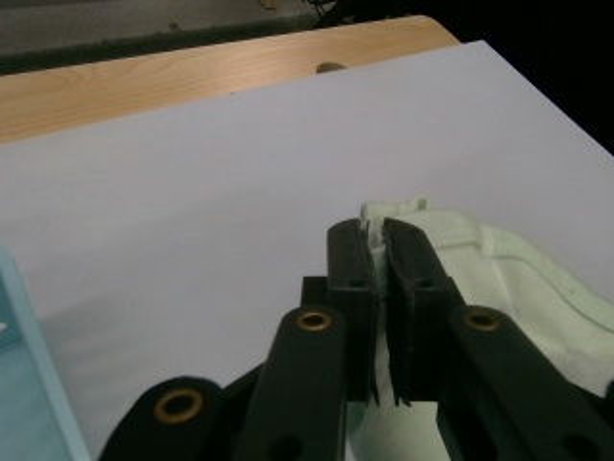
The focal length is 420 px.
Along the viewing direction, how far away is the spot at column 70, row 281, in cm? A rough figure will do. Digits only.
26
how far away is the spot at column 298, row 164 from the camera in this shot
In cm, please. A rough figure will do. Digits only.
36
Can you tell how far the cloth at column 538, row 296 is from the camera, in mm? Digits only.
115
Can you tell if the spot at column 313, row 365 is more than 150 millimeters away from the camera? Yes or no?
No.
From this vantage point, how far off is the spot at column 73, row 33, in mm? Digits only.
1266
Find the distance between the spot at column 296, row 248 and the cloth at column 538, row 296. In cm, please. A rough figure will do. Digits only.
21
